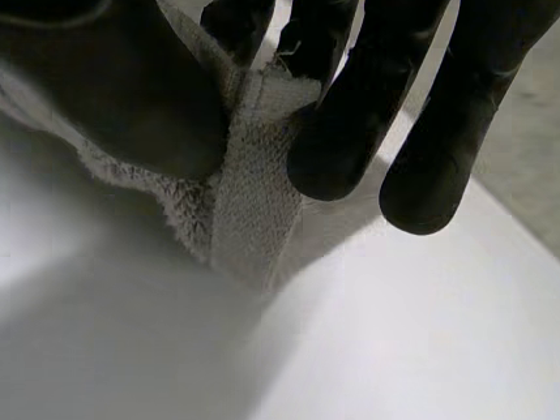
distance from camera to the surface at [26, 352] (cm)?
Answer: Depth: 16.1 cm.
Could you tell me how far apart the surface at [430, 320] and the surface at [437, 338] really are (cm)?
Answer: I'd say 1.4 cm.
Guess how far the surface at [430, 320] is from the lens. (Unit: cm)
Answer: It's about 33.6 cm away.
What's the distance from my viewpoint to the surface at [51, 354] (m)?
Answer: That's 0.166 m.
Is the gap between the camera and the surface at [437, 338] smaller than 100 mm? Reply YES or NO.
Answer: NO.
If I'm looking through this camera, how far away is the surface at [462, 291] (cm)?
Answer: 39.8 cm.
